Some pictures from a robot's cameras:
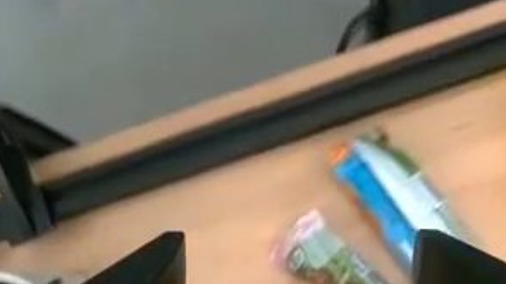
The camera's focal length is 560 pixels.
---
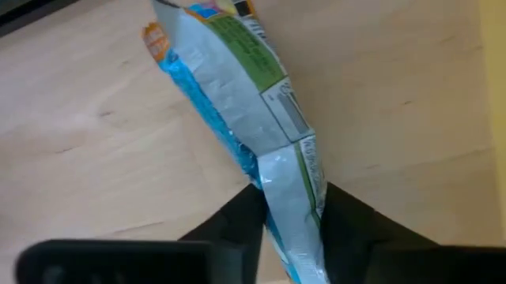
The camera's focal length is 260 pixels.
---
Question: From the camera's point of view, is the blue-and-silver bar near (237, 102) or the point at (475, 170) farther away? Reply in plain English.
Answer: Looks like the point at (475, 170).

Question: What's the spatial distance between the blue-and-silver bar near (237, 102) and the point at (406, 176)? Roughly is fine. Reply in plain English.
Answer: Around 8 cm.

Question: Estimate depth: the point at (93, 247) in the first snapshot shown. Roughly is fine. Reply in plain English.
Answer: I'd say 30 cm.

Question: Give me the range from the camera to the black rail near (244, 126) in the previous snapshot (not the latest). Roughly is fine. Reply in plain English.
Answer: I'd estimate 29 cm.

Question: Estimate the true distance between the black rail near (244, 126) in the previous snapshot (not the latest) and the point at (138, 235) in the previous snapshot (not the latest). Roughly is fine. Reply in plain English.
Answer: Approximately 8 cm.

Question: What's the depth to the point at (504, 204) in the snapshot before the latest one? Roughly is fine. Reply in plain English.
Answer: 28 cm from the camera.

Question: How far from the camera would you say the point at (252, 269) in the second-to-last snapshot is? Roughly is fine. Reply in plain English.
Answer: I'd estimate 28 cm.

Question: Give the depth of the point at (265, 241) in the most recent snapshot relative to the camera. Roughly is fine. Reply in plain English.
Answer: Depth: 12 cm.

